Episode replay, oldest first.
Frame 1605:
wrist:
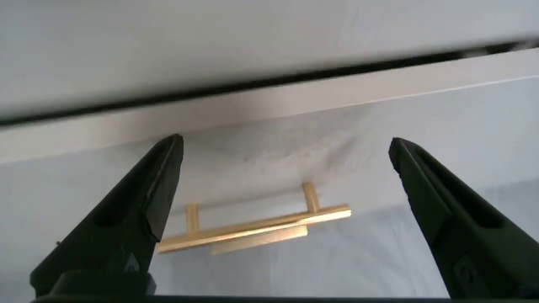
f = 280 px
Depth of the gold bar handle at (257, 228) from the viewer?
9.3 inches
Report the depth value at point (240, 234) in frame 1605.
9.4 inches
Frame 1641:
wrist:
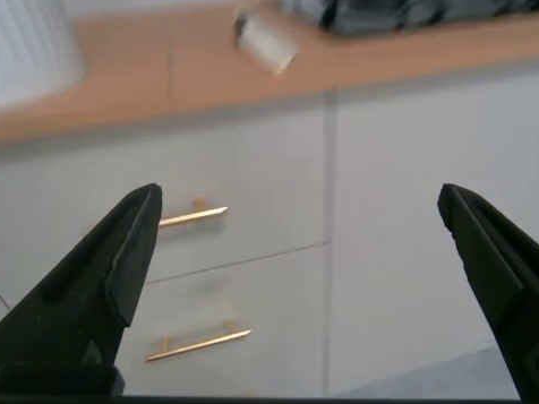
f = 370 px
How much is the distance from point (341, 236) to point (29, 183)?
13.2 inches
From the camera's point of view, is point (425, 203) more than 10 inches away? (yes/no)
Yes
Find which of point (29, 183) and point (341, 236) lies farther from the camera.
Point (341, 236)
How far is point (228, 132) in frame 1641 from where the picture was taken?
13.6 inches
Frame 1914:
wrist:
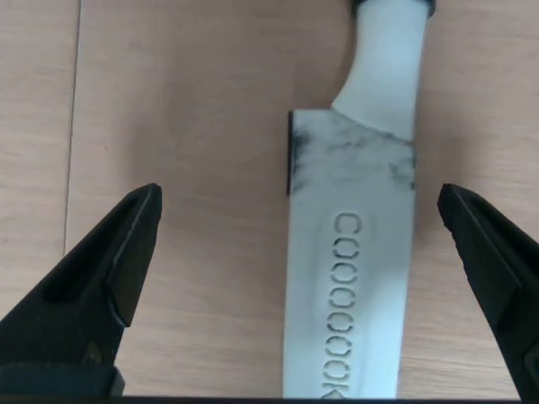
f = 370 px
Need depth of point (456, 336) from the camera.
5.4 inches
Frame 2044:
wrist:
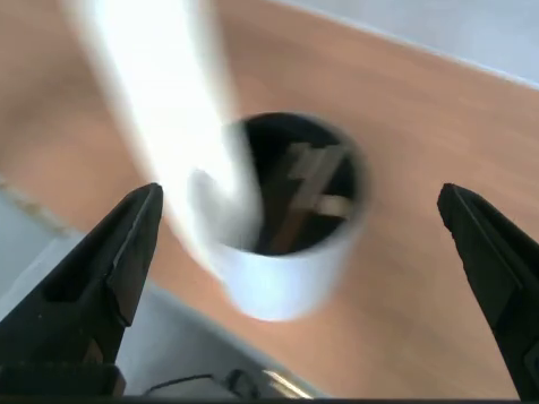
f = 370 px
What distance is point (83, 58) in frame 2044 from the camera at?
29.6 inches
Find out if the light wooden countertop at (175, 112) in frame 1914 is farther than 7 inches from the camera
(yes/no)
No
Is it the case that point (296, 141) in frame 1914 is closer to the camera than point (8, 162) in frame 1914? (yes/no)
Yes
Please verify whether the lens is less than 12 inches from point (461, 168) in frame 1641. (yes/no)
No
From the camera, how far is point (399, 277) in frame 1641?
21.1 inches
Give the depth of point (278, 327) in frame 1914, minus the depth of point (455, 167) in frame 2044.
-16.1 inches
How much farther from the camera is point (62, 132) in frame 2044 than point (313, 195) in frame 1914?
20.1 inches
